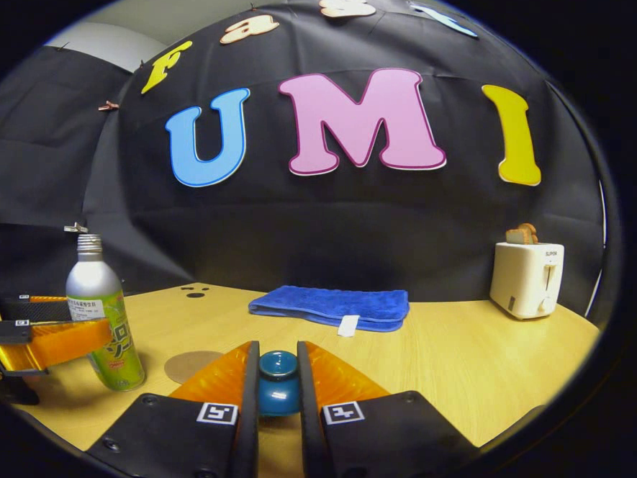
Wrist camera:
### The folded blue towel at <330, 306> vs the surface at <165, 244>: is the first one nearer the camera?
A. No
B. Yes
B

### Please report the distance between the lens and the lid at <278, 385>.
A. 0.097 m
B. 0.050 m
A

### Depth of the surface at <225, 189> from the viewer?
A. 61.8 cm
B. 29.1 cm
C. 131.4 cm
A

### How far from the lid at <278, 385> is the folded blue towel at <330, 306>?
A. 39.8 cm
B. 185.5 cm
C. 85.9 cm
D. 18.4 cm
A

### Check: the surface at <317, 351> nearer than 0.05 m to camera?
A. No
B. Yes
A

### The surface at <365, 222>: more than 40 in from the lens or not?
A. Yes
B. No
B

